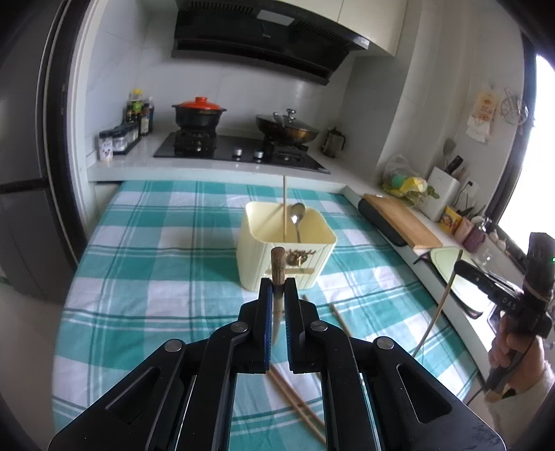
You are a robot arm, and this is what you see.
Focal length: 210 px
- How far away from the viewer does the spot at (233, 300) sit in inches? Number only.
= 14.7
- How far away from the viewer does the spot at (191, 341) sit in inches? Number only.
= 11.2
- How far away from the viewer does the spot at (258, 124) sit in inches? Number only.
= 36.5
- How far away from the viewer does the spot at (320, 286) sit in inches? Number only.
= 17.9
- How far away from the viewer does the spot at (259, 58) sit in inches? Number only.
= 33.7
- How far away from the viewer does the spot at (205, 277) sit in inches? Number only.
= 15.8
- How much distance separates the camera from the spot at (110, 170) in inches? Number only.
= 21.8
